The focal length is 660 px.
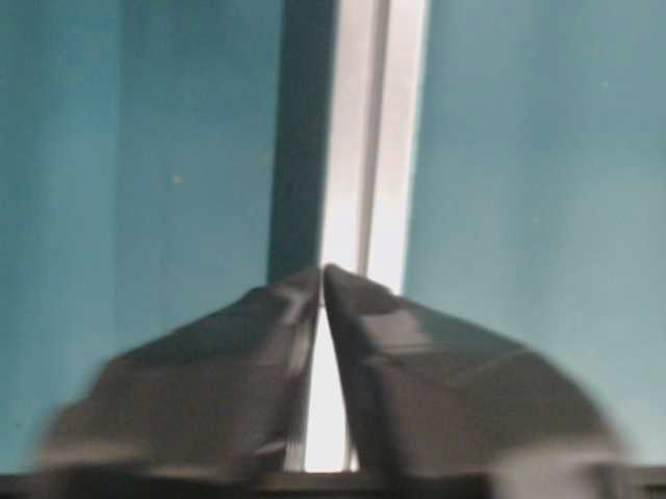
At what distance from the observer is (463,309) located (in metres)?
0.308

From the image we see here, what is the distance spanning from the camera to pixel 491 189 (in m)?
0.300

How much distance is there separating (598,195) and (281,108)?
0.488ft

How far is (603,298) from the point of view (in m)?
0.306

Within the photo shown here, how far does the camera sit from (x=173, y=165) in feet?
0.969

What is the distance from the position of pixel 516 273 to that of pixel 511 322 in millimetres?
23

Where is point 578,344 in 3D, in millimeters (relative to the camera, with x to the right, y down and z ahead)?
(121, 47, 310)

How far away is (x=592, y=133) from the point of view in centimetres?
29.6

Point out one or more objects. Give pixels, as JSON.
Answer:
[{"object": "rail", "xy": [375, 136]}]

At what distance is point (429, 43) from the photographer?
0.291 m

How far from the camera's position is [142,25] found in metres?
0.287

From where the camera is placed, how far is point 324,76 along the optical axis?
292mm

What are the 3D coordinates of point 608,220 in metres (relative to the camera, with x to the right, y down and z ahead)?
(0.131, -0.011, 0.301)

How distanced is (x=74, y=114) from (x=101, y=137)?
0.015 m
